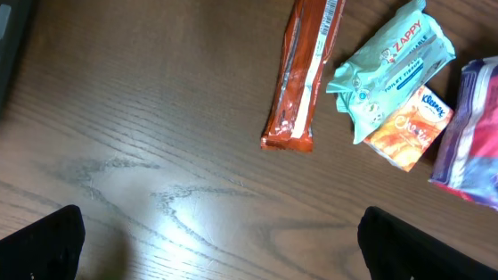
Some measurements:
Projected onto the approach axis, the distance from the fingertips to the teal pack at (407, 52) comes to 18.3 cm.
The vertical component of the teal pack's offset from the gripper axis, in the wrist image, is 1.5 cm up.
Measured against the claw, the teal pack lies right.
